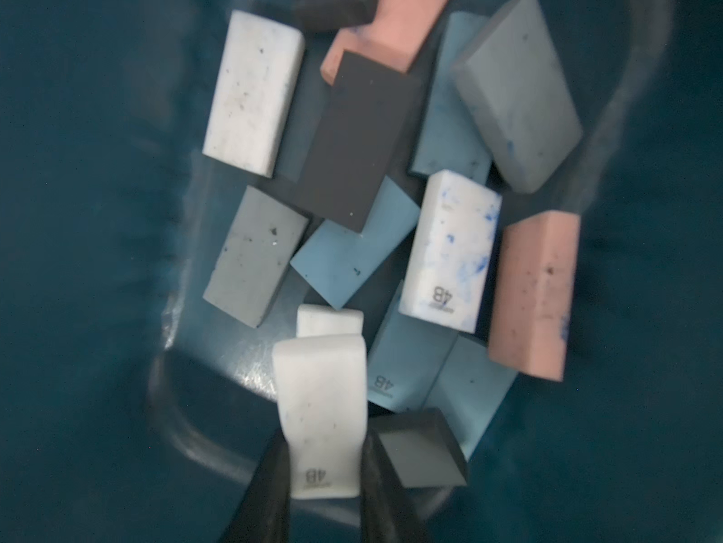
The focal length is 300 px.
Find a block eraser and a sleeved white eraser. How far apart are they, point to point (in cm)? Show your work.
Block eraser: pixel (530, 323), depth: about 8.8 cm
Sleeved white eraser: pixel (319, 366), depth: about 8.1 cm
Offset across the image: about 6.2 cm
Depth offset = 8.8 - 8.1 = 0.7 cm
Total distance = sqrt(offset across the image^2 + depth offset^2) = sqrt(6.2^2 + 0.7^2) = 6.2 cm
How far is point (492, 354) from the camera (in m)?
0.103
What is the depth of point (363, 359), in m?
0.081
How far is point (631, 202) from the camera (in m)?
0.091
